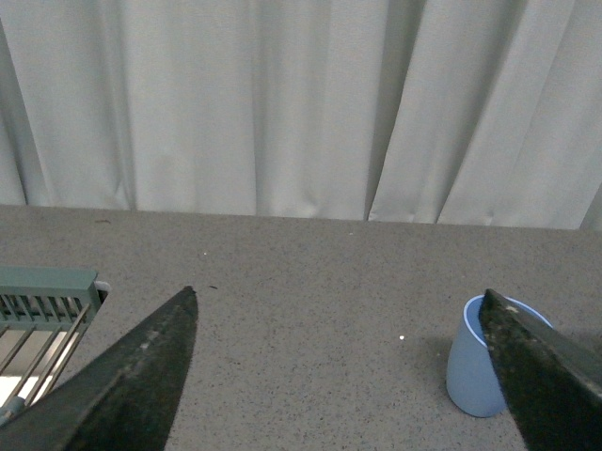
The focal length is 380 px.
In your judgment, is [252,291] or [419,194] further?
[419,194]

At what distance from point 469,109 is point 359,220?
248 mm

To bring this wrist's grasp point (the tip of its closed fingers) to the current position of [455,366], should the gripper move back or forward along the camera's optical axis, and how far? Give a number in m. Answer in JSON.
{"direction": "forward", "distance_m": 0.263}

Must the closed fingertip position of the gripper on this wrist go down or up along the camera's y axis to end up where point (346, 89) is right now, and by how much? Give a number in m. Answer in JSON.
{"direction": "up", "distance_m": 0.226}

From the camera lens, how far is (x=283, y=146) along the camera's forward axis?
0.599m

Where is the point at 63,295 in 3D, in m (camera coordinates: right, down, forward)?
(-0.308, 0.083, 0.484)

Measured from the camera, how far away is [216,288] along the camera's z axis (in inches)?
19.79

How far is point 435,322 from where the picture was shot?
18.70 inches

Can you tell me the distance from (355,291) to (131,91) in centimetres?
43.2

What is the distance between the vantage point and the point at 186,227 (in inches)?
24.29

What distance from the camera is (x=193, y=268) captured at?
1.756 feet

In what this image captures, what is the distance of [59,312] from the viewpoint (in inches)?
19.81

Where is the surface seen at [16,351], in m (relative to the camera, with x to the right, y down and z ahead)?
(-0.348, 0.148, 0.456)

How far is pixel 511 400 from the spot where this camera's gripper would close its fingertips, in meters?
0.046

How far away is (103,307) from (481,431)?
44.6cm

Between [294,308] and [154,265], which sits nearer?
[294,308]

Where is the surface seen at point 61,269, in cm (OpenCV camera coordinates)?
(-32.3, 5.1, 50.3)

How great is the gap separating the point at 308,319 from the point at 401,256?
0.203 meters

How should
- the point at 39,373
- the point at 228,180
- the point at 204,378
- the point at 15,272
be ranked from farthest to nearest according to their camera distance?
the point at 228,180 > the point at 15,272 > the point at 39,373 > the point at 204,378

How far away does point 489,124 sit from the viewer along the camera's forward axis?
1.829 ft

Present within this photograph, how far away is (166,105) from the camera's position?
55.6 centimetres

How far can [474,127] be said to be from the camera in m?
0.574

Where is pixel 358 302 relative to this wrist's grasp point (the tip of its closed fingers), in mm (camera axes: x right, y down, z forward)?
(68, 72, 395)

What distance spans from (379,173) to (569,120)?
30.1 centimetres

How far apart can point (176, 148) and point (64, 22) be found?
0.702 feet

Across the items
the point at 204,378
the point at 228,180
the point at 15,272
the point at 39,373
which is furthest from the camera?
the point at 228,180

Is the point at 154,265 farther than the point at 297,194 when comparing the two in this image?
No
